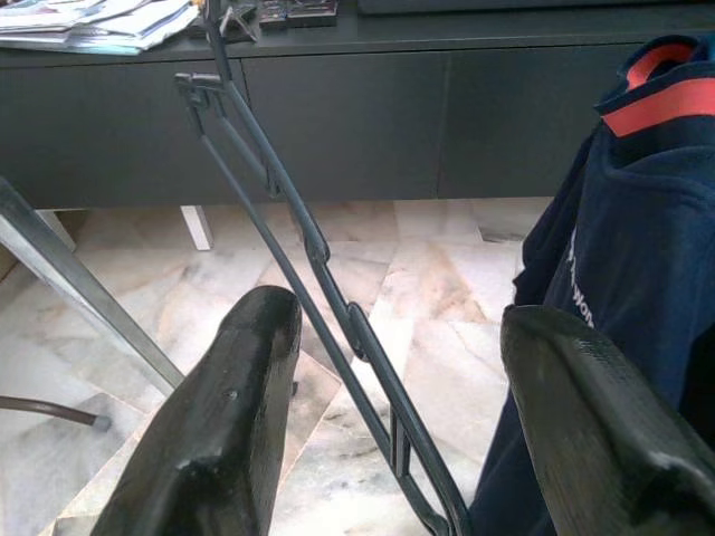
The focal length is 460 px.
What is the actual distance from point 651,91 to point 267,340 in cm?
21.2

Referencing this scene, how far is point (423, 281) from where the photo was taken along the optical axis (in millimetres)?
1173

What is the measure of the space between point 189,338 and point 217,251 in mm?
309

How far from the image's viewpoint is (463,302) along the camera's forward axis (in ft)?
3.667

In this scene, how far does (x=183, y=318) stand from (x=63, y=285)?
826 millimetres

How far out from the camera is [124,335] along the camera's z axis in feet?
1.305

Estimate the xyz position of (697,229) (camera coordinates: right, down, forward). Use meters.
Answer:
(0.133, -0.016, 0.180)

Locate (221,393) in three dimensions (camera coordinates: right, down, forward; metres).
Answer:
(-0.020, 0.017, 0.064)

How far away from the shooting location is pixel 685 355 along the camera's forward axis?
0.180 m

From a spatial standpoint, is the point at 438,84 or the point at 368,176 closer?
the point at 438,84

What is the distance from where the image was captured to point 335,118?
2.990ft

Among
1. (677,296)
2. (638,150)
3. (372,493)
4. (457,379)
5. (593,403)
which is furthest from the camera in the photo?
(457,379)

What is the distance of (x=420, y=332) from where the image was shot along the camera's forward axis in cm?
105.3

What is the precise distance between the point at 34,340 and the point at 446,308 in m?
0.980

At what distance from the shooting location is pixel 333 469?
0.831 metres

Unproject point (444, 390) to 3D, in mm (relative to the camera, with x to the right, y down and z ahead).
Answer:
(169, 248, 941)

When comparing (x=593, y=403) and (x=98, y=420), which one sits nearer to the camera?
(x=593, y=403)

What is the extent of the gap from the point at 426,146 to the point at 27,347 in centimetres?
101.6

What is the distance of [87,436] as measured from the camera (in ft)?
2.934

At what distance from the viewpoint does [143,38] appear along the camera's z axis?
81.3 centimetres

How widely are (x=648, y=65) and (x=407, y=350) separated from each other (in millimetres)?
838

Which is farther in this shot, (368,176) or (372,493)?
(368,176)

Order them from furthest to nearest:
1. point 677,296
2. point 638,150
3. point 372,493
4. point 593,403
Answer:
point 372,493 → point 638,150 → point 677,296 → point 593,403
